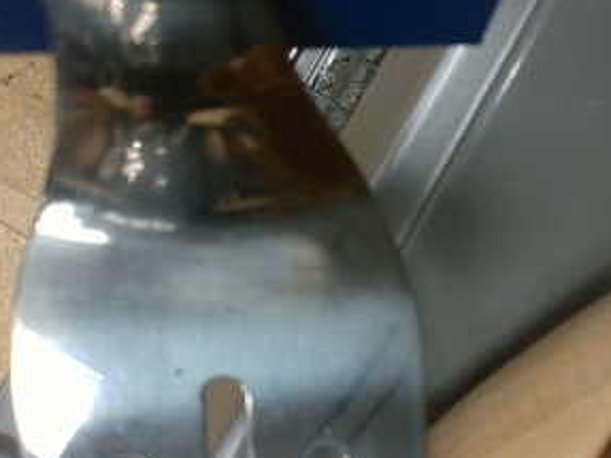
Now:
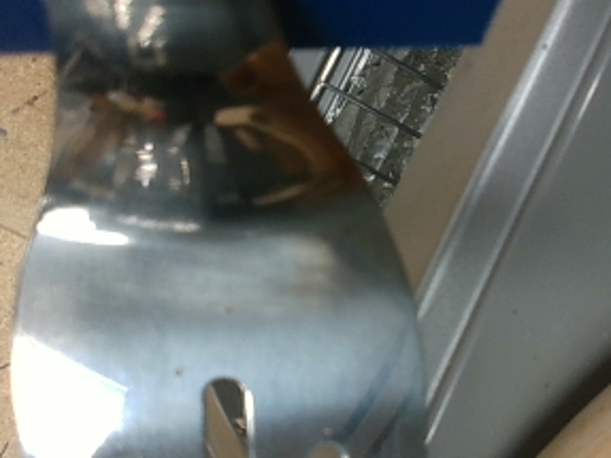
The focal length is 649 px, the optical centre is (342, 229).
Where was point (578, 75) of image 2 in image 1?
[493, 66]
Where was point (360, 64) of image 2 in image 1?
[330, 59]
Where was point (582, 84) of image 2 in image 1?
[497, 75]
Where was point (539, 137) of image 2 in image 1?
[452, 125]
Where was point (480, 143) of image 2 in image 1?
[395, 129]
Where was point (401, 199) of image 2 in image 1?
hidden
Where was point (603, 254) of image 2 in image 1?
[508, 245]
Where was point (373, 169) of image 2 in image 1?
hidden
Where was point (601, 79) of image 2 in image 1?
[516, 72]
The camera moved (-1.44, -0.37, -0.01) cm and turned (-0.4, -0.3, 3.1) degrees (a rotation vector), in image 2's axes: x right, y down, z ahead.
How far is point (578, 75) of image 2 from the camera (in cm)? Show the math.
In image 1: (493, 66)
Lens distortion: small
Corrected for the turn = (493, 66) rotated by (0.4, 0.3, -3.1) degrees = (488, 53)
Disparity in x = 488 - 578 = -90 px
Pixels from centre = 488 - 342 = 146 px
Depth = (focal length × move right - pixels from centre × move ahead) / disparity = (649 × (-1.44) - 146 × (-0.01)) / (-90) = (-934.56 - (-1.46)) / (-90) = -933.1 / (-90) = 10.4 cm
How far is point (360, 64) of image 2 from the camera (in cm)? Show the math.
In image 1: (330, 59)
Lens distortion: small
Corrected for the turn = (330, 59) rotated by (0.4, 0.3, -3.1) degrees = (324, 55)
Disparity in x = 324 - 360 = -36 px
Pixels from centre = 324 - 342 = -18 px
Depth = (focal length × move right - pixels from centre × move ahead) / disparity = (649 × (-1.44) - (-18) × (-0.01)) / (-36) = (-934.56 - 0.18) / (-36) = -934.74 / (-36) = 26.0 cm
